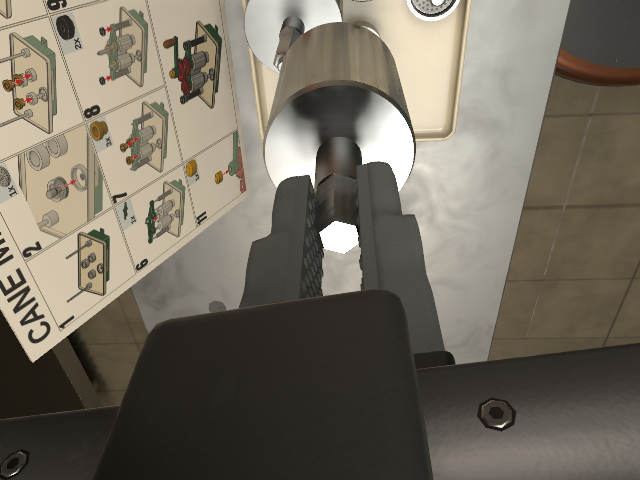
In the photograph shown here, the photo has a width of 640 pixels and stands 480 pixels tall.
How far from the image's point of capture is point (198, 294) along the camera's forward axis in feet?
2.451

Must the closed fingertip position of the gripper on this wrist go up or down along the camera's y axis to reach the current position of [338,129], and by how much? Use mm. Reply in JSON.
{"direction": "up", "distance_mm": 24}

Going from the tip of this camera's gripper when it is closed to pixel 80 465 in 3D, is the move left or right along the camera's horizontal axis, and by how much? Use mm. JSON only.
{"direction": "left", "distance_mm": 41}

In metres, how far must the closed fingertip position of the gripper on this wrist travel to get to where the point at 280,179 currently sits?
0.035

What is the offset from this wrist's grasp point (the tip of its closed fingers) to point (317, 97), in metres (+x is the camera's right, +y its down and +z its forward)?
(-0.007, -0.033, 0.007)

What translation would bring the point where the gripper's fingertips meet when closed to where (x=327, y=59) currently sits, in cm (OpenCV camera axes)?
(-0.3, -5.0, 2.2)

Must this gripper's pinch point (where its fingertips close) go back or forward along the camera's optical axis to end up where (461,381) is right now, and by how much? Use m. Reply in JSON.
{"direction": "back", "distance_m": 0.087}

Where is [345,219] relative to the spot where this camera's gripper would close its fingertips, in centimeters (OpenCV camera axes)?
(0.1, 0.8, -1.8)

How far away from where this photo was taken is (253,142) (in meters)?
0.593

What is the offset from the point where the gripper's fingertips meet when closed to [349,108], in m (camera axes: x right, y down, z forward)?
(0.004, -0.030, 0.009)

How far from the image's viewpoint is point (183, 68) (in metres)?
0.476

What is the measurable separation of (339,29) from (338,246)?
11.0cm

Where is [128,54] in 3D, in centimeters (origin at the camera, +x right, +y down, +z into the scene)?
(-15.8, -15.3, 42.1)

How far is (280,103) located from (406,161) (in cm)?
4.8

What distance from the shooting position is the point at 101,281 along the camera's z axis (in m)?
0.469

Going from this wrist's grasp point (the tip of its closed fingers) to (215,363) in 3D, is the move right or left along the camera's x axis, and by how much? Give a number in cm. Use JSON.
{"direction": "left", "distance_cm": 1.7}

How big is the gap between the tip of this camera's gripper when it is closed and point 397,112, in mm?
36

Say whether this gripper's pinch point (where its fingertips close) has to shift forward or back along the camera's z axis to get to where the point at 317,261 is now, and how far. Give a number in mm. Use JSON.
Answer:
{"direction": "back", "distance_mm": 19}

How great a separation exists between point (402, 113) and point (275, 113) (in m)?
0.042

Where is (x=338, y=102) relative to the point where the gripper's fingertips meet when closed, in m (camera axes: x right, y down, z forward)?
(0.000, -0.031, 0.008)
